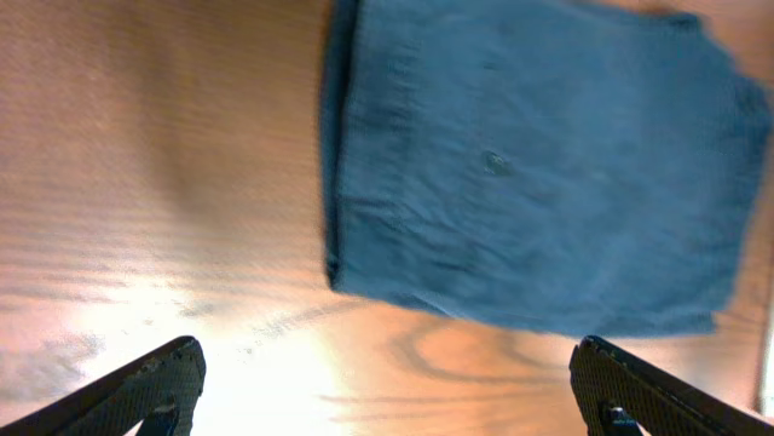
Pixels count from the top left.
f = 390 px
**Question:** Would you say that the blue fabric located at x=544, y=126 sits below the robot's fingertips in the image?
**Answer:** no

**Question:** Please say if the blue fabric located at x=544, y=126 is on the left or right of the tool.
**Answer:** right

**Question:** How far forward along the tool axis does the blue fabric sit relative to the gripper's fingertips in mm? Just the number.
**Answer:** 248

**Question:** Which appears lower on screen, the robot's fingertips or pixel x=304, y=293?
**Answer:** the robot's fingertips

